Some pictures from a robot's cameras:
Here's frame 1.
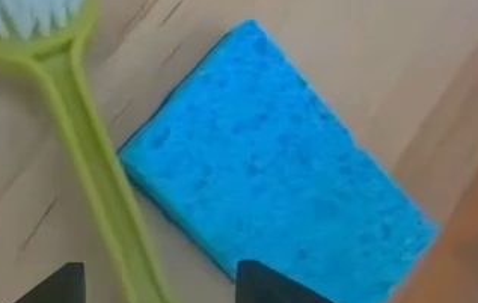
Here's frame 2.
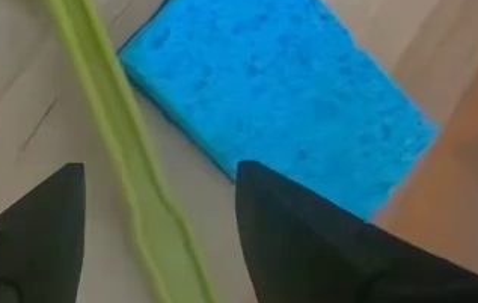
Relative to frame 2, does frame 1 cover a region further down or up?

Up

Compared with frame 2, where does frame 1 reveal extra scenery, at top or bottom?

Top

